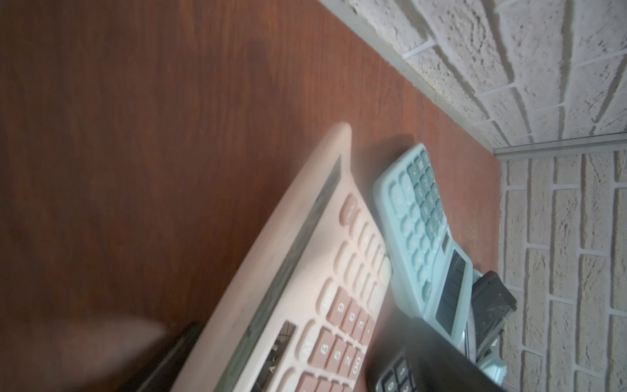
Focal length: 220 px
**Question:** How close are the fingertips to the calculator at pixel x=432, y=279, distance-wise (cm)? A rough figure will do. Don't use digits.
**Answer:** Fourteen centimetres.

